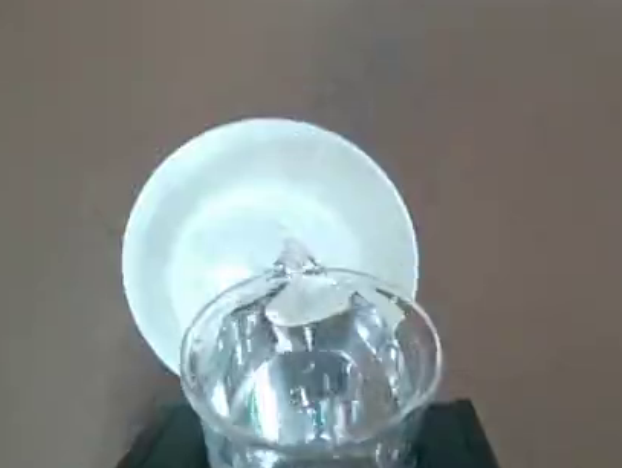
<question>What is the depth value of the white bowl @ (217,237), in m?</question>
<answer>0.271 metres</answer>
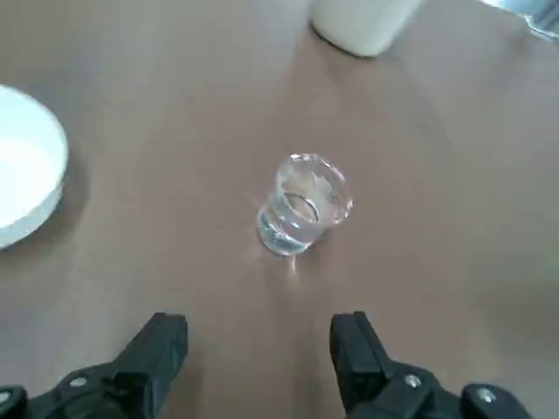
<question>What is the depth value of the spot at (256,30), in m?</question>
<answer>0.423 metres</answer>
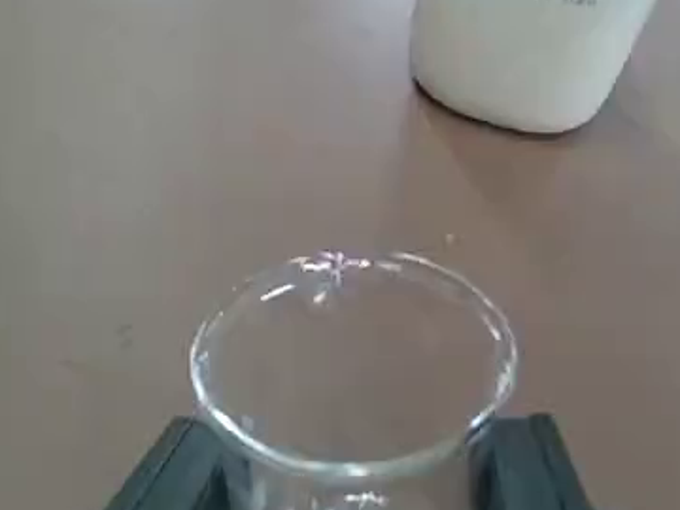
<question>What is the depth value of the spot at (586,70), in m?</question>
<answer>0.382 metres</answer>
